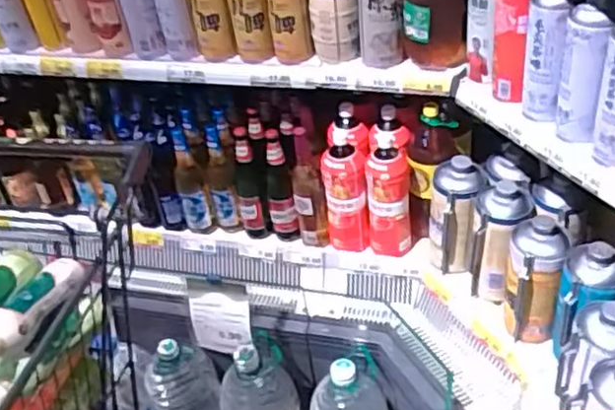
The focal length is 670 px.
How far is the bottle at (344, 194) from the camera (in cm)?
150.4
